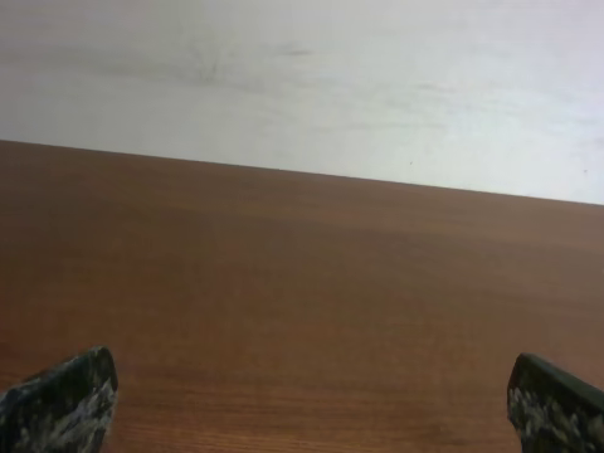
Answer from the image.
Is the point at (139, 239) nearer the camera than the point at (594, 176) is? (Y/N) Y
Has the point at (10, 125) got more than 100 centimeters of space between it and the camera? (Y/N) N
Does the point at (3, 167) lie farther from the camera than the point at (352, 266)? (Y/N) Y
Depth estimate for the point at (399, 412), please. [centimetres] Roughly 27.9 centimeters.
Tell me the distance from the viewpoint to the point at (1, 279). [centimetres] The depth is 36.7 centimeters.
